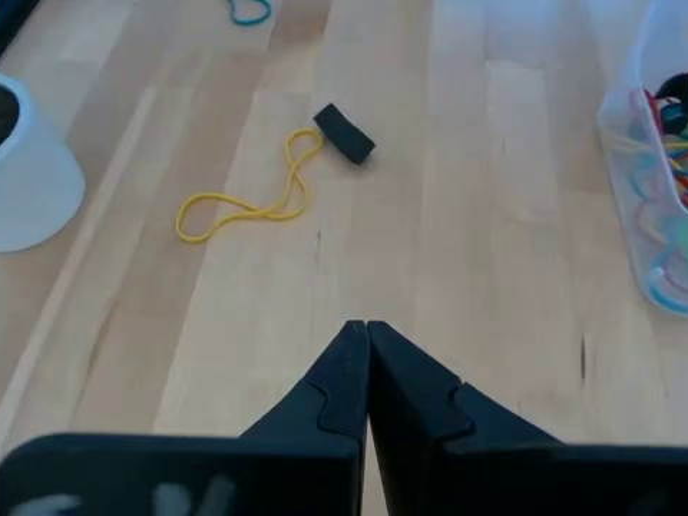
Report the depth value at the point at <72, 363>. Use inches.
roughly 10.4 in
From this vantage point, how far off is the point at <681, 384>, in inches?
roughly 10.7 in
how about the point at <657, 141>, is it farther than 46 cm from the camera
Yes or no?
no
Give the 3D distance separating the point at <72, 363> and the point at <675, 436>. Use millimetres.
roughly 339 mm
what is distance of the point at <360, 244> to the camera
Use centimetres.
roughly 31.0 cm
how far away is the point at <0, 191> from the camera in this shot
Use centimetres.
roughly 25.8 cm
